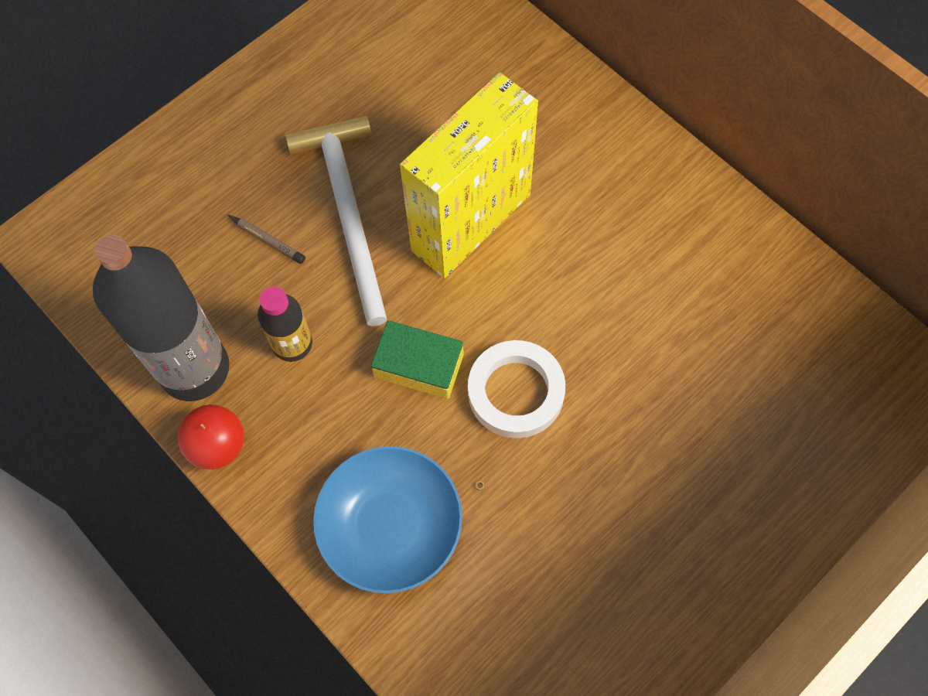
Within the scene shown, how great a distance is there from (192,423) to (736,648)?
0.653m

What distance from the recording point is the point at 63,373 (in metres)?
2.198

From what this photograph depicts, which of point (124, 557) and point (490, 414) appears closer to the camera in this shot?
point (490, 414)

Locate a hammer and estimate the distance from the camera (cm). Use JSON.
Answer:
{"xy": [346, 203], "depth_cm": 134.7}

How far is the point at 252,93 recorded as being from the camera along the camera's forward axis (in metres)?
1.444

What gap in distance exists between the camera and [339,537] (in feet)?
3.930

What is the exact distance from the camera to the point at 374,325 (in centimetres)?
130.6

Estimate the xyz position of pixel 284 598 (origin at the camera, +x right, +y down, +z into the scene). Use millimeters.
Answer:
(-341, 478, 2016)

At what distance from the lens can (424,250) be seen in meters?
1.306

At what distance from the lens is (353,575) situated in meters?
1.169

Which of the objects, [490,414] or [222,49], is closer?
[490,414]

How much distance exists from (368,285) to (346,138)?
223 mm

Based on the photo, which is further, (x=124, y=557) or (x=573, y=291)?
(x=124, y=557)

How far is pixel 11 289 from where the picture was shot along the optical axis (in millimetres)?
2274

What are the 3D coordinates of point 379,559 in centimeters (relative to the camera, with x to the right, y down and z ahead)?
(-9.6, 23.9, 119.6)

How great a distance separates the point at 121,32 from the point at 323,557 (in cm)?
180.7

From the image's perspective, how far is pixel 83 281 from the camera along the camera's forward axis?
4.394ft

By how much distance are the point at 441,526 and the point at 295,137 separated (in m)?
0.548
